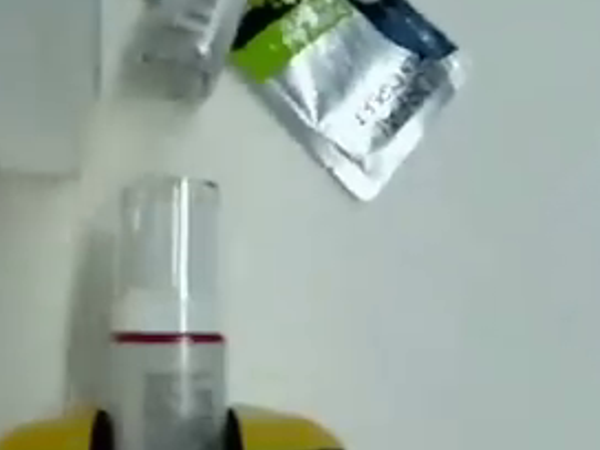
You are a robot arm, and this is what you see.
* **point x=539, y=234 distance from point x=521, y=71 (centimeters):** 11
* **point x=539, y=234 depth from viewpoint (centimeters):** 23
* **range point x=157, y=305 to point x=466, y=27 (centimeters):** 25
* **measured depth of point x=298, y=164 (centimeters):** 18
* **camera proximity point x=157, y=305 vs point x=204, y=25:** point x=157, y=305
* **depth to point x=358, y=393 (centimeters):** 17
